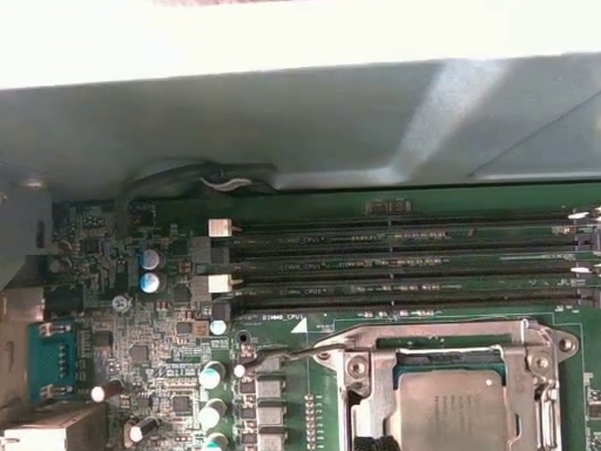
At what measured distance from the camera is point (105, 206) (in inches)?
7.60

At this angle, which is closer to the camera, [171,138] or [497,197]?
[171,138]

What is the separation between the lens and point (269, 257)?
7.24 inches

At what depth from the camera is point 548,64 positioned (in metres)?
0.069

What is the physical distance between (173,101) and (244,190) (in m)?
0.090

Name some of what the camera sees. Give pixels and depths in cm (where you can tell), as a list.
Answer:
- thin wire lever (295, 357)
- cpu cover (458, 335): 17.5 cm

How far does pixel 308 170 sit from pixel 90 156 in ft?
0.243

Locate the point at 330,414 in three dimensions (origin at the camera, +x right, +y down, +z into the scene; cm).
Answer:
(1.2, 7.4, 17.9)

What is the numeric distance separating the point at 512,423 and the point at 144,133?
16.0 cm

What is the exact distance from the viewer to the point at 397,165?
16.0cm

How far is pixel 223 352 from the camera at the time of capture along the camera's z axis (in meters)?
0.184

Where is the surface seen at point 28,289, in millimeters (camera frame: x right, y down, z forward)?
(-97, 23, 168)

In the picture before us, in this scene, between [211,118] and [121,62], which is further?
[211,118]

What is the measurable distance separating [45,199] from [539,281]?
0.177m

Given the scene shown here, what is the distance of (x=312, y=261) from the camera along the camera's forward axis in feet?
0.599

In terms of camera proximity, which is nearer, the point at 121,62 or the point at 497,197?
the point at 121,62

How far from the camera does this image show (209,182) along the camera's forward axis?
0.532ft

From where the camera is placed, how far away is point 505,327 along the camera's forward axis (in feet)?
0.569
